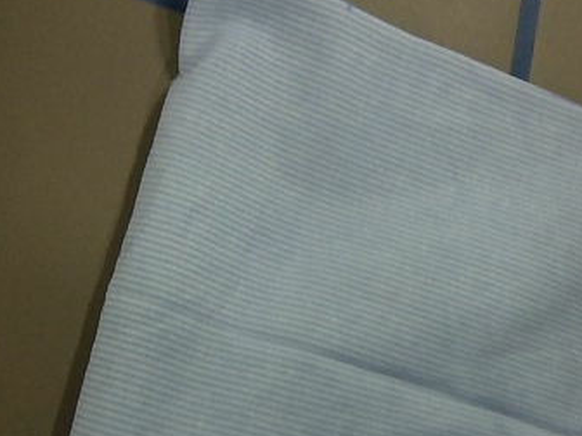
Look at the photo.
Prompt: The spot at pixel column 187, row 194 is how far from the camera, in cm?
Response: I'd say 29.8 cm.

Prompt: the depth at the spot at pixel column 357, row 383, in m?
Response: Its depth is about 0.305 m.

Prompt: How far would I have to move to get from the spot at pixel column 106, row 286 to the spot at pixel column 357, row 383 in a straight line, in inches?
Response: About 4.0 in, straight-line.

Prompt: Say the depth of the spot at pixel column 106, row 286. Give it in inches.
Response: Approximately 11.4 in.

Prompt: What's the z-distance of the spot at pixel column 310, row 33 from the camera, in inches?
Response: It's 12.9 in away.

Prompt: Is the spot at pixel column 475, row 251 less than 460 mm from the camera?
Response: Yes.

